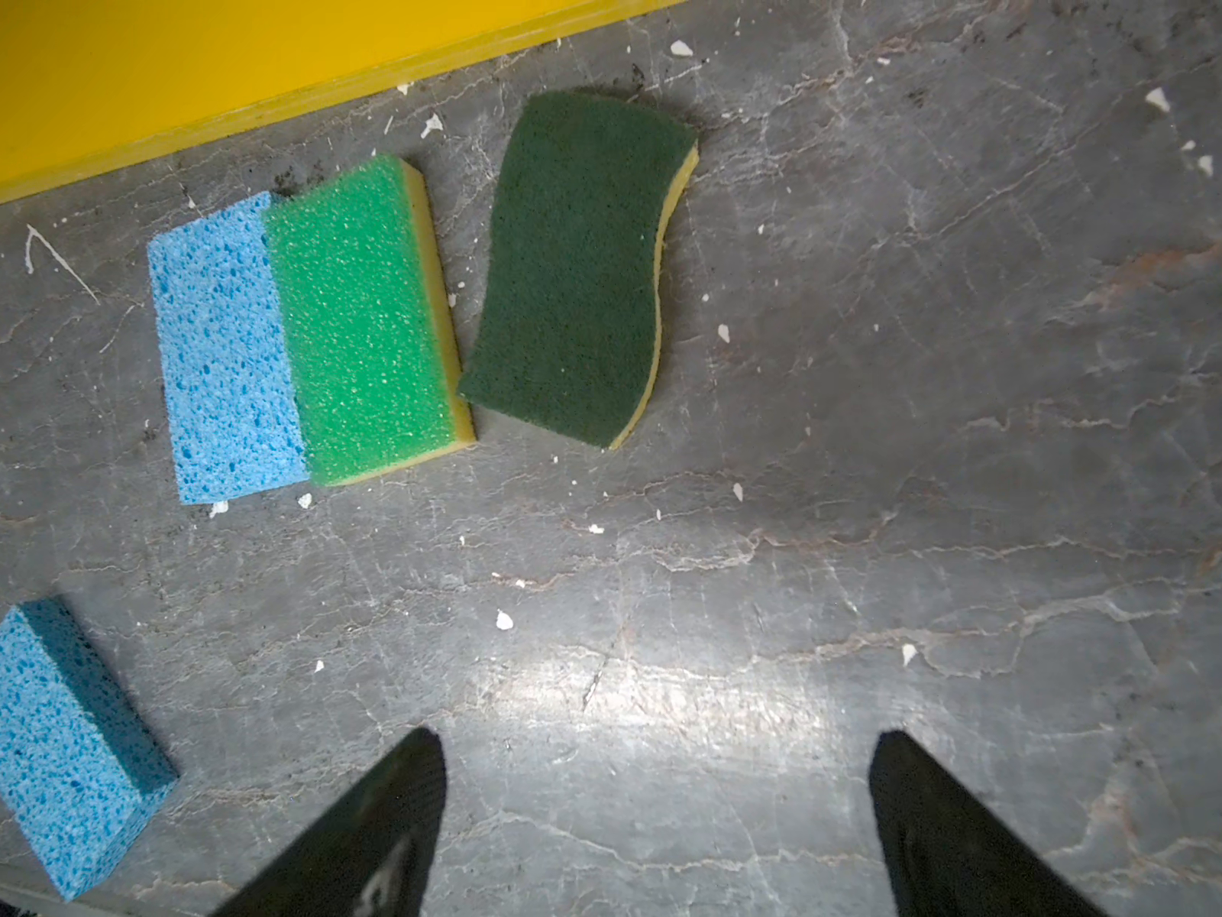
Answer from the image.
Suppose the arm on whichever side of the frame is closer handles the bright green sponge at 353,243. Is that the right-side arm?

no

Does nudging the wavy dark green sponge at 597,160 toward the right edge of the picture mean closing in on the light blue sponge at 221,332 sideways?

no

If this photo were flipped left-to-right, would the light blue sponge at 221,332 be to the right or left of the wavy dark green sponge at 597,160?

right

